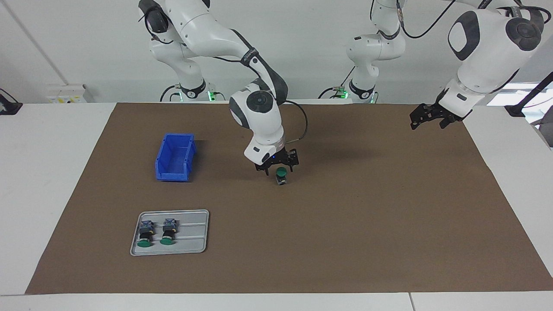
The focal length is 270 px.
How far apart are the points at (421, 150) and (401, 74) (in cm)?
104.1
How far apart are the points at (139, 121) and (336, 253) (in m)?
0.971
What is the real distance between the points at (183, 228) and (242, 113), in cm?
45.1
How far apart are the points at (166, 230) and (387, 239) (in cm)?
72.4
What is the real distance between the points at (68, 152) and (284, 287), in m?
0.977
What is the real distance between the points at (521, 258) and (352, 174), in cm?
58.5
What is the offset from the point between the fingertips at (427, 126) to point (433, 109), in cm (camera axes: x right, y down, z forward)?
-3.5, -3.4, -9.4
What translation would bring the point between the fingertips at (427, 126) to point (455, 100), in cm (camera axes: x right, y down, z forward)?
-4.9, -3.6, -20.2
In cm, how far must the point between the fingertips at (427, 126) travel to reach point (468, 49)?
27.6
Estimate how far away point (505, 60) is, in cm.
52.0
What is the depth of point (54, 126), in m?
1.135
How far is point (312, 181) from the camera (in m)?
1.006
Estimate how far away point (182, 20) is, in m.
0.709
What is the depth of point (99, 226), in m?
0.885
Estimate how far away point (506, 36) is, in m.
0.502
